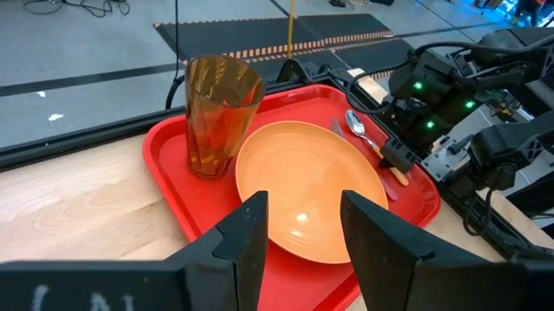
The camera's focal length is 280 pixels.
end effector advance needed to reach the tray at pixel (305, 285): 0.181 meters
sideways alignment to the amber cup at pixel (226, 91): left by 0.078 meters
the tray at pixel (305, 285) sideways distance from gripper: right by 0.022 meters
TCP to the plate at pixel (299, 162) along tool axis: 0.347 meters
the amber cup at pixel (226, 91) forward separation from the fingertips along the tool axis: 0.265 meters
